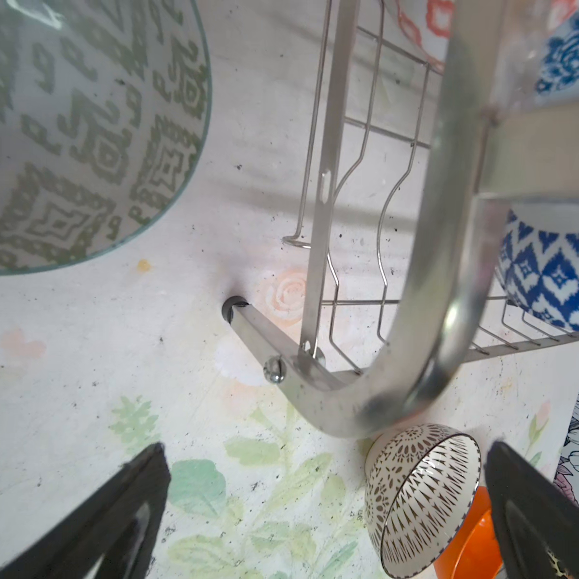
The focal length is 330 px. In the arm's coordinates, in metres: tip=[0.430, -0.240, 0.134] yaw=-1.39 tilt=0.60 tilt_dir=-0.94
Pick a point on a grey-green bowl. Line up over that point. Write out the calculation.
Grey-green bowl: at (27, 126)
Where the gripper would land: (218, 332)
Error right in the picture ≈ -0.069 m
Error up in the picture ≈ 0.097 m
Picture right, in the arm's axes = (cos(yaw), sin(yaw)) = (cos(-1.39), sin(-1.39)) = (0.180, -0.984)
Picture up, in the arm's axes = (-sin(yaw), cos(yaw)) = (0.984, 0.180)
Move = error right × picture right + error up × picture up = -0.069 × (0.180, -0.984) + 0.097 × (0.984, 0.180) = (0.083, 0.085) m
Target = tip + move = (0.430, -0.240) + (0.083, 0.085) = (0.513, -0.155) m
Length of the move = √(0.083² + 0.085²) = 0.119 m
Lined up before the move (within 0.02 m)? 0.119 ≥ 0.02, so no
